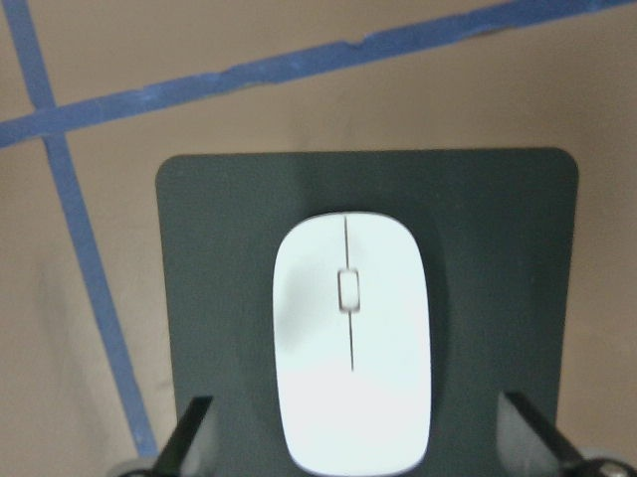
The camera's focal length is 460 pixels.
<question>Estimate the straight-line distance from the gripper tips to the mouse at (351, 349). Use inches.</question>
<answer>approx. 0.9in</answer>
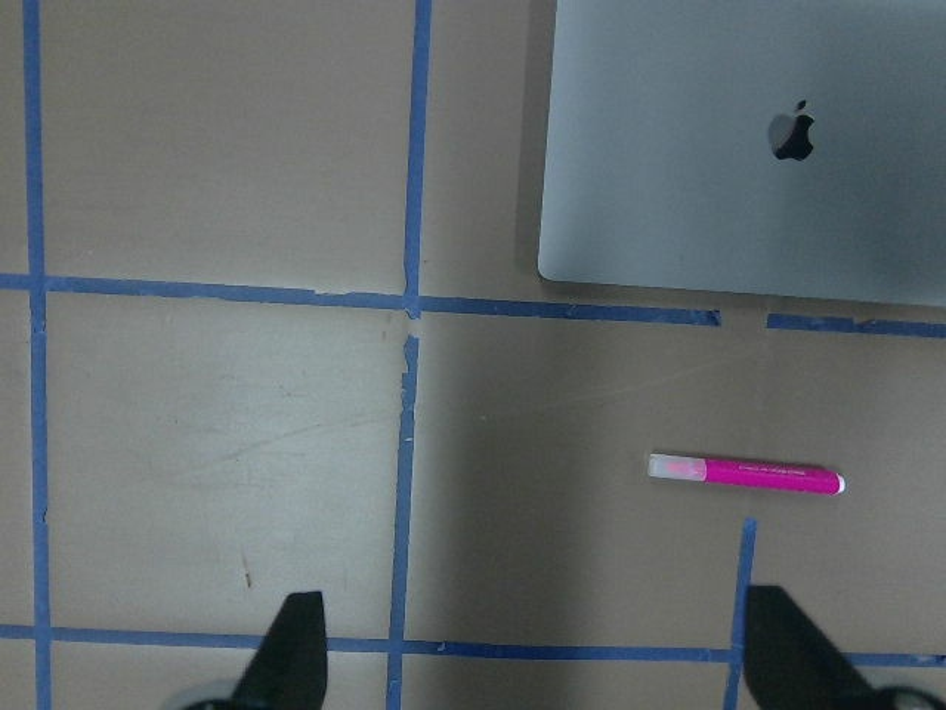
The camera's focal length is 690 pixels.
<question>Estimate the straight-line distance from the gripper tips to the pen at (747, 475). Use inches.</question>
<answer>approx. 13.7in</answer>
